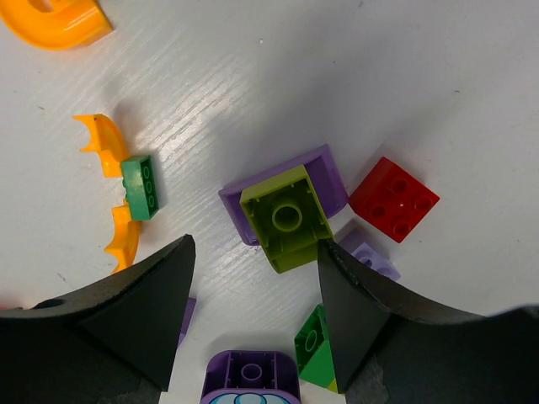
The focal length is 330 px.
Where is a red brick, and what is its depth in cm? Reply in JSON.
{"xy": [394, 199], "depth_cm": 16.5}
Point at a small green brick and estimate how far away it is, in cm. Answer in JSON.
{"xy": [141, 188], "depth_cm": 16.6}
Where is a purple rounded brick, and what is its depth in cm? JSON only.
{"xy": [251, 383], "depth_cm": 20.0}
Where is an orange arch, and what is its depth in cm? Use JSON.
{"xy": [59, 18], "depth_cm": 14.7}
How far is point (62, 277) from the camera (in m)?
0.20
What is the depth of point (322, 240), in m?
0.15
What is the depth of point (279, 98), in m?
0.17
